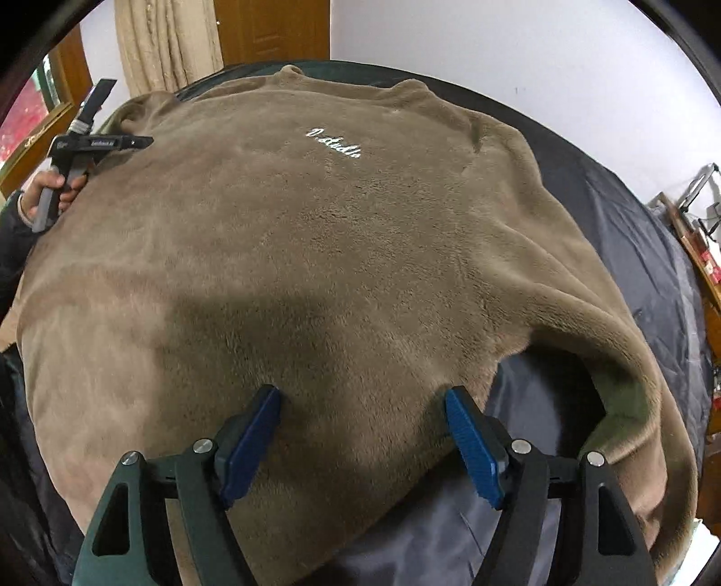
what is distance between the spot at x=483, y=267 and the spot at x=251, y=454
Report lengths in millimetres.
150 millimetres

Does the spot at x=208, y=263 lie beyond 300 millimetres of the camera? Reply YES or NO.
NO

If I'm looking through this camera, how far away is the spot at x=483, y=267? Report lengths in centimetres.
15.3 centimetres

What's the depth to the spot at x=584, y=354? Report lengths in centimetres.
12.6 centimetres

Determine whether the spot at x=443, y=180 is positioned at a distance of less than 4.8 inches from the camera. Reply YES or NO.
NO

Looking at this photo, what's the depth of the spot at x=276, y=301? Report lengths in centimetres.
14.6 centimetres

